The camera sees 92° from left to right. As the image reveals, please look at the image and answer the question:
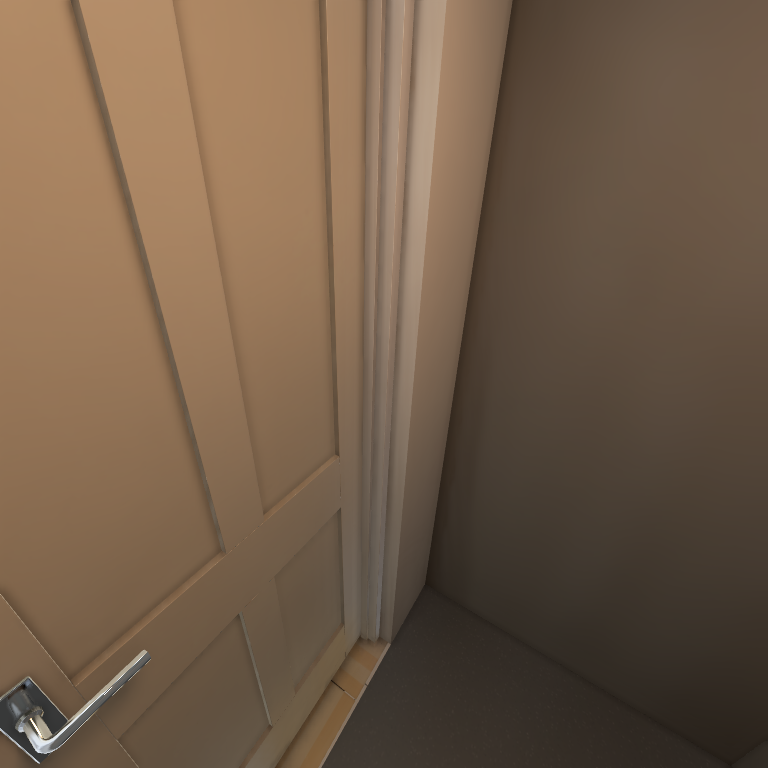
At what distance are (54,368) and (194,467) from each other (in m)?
0.243

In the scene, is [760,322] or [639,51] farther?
[760,322]

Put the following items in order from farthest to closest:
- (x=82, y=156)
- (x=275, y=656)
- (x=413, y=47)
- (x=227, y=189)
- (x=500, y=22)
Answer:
(x=275, y=656) → (x=500, y=22) → (x=413, y=47) → (x=227, y=189) → (x=82, y=156)

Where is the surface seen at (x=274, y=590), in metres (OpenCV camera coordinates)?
(-0.251, 0.473, 0.847)

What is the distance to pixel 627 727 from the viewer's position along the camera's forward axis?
1265 mm

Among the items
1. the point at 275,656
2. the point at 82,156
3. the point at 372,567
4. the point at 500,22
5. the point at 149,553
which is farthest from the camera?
the point at 372,567

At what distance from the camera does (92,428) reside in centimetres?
43.5

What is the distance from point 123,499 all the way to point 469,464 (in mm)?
1016

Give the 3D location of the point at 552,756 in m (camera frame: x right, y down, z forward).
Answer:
(0.544, 1.203, 1.194)

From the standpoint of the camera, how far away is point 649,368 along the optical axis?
2.849ft

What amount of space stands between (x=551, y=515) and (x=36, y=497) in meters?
1.231

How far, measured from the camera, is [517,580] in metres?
1.368

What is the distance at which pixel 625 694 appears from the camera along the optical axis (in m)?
1.308

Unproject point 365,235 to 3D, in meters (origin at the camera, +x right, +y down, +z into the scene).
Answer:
(-0.037, -0.298, 0.742)

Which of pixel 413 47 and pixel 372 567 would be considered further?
pixel 372 567

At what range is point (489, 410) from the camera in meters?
1.144

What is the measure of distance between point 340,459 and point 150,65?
30.16 inches

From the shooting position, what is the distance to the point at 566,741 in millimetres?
1228

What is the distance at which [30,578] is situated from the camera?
0.425m

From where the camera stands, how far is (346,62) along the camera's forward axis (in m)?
0.579

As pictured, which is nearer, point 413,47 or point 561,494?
point 413,47

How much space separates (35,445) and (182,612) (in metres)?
0.396

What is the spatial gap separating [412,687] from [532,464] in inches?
37.26
